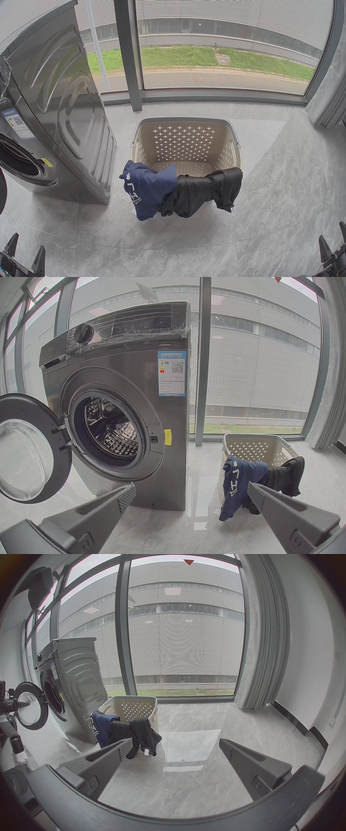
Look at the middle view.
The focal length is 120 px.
Let me know the depth of point (138,398). (in cm)
33 centimeters.

Let me know the depth of point (178,362). (in cm)
27 centimeters.

Let me know the depth of the grey front-loading washing machine at (119,400). (in cm)
34 centimeters.

Let me know the depth of point (213,384). (in cm)
103 centimeters.

Let me know the depth of point (195,408). (in cm)
102 centimeters.

Let me know the depth of point (252,388). (in cm)
99 centimeters.

Can you measure point (252,388) to point (220,441)? (in cm)
61 centimeters.

